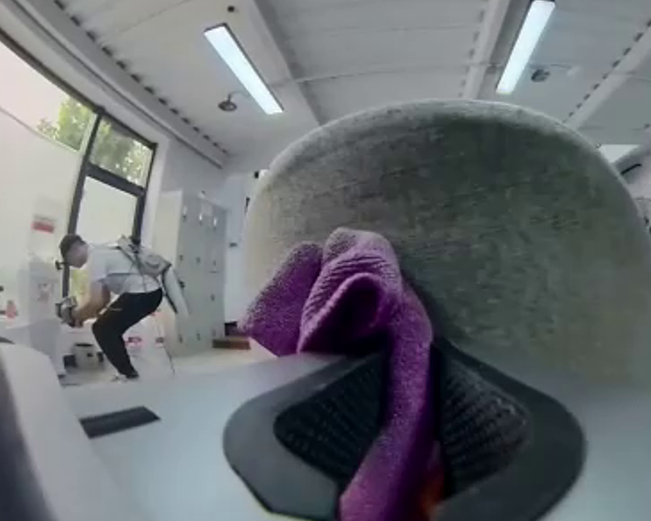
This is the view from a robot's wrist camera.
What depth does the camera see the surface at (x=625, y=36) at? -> The depth is 1.012m.
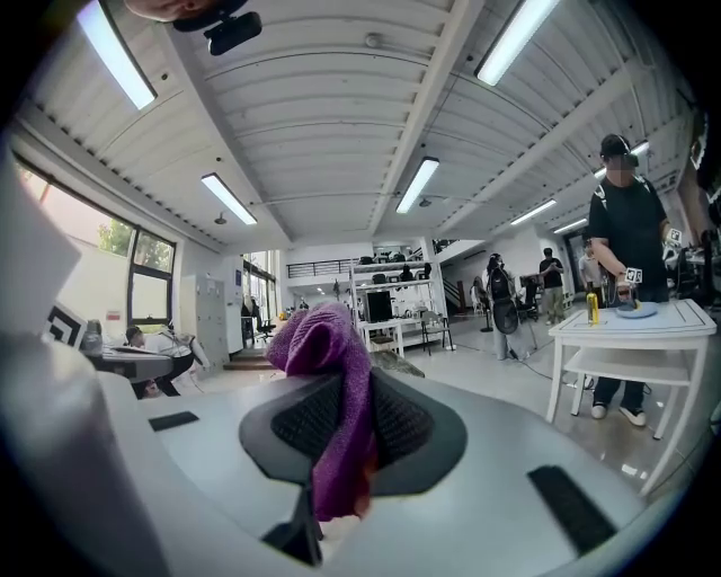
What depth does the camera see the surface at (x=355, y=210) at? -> The depth is 3.226m.
